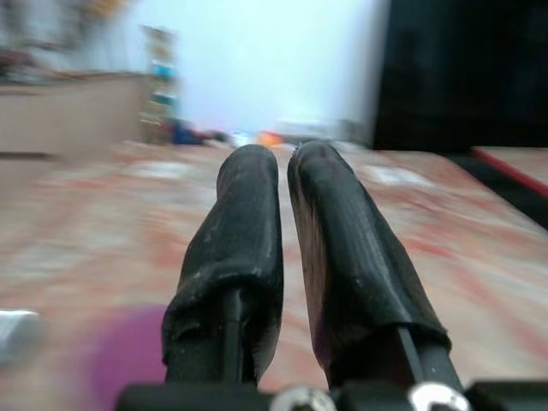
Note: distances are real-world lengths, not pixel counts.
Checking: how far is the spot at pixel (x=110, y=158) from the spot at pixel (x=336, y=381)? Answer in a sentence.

The 3D distance between the spot at pixel (x=110, y=158) and the spot at pixel (x=336, y=381) comes to 38.6 inches.

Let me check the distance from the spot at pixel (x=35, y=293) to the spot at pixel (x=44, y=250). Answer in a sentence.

Measured in 3D, the distance from the spot at pixel (x=35, y=293) to the spot at pixel (x=44, y=250) is 4.2 inches.

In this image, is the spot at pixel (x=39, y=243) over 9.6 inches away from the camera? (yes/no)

Yes

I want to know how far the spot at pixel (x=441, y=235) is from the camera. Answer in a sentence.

The distance between the lens and the spot at pixel (x=441, y=235) is 21.7 inches.

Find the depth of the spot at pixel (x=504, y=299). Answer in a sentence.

The distance from the camera to the spot at pixel (x=504, y=299) is 15.7 inches.

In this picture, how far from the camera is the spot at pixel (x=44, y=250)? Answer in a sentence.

From the lens, the spot at pixel (x=44, y=250) is about 18.6 inches away.

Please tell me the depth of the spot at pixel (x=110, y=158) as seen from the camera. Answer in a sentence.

The camera is separated from the spot at pixel (x=110, y=158) by 36.8 inches.

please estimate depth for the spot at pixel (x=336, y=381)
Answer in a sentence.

The scene depth at the spot at pixel (x=336, y=381) is 3.1 inches.

